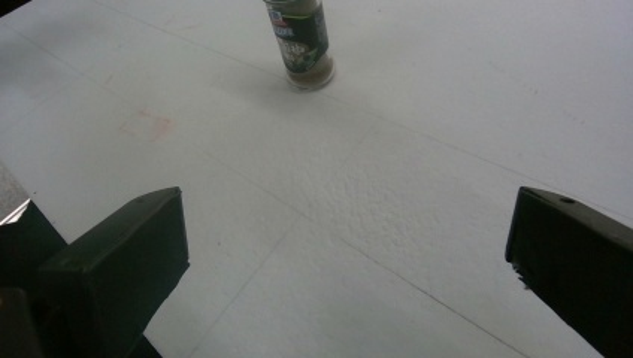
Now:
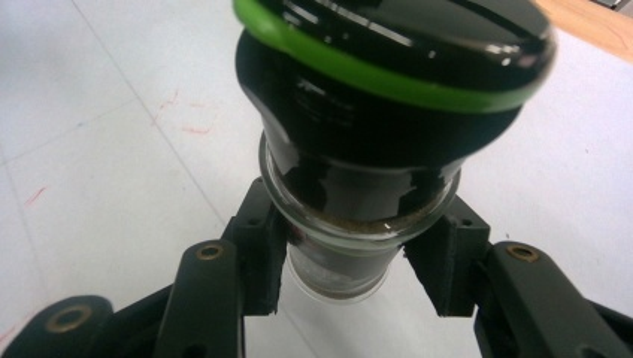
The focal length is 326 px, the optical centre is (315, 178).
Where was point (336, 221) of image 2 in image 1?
out of view
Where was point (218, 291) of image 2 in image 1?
on the gripper
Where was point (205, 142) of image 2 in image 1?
[199, 29]
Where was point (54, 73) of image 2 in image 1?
[91, 31]
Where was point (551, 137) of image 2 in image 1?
out of view
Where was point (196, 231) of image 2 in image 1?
[208, 62]
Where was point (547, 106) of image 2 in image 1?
out of view
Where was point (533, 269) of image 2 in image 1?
on the gripper
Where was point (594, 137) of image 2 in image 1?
out of view
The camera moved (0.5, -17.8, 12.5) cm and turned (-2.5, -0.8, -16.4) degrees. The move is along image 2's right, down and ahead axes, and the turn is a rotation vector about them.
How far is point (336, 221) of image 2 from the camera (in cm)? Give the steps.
Match in image 1: out of view, so can't triangulate
Depth ≈ 6.4 cm
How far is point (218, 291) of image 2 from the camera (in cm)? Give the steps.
Match in image 1: it moves with the camera, so can't triangulate
Depth ≈ 5.6 cm
